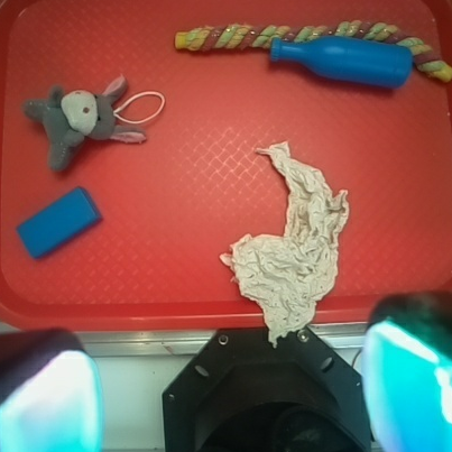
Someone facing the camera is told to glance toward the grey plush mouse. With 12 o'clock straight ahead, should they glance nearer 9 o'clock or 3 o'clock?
3 o'clock

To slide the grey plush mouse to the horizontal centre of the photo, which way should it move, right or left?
right

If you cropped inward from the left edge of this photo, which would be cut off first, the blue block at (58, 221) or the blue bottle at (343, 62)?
the blue block

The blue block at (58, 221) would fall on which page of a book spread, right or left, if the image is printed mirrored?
right

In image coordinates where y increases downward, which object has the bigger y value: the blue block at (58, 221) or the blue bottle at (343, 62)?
the blue block

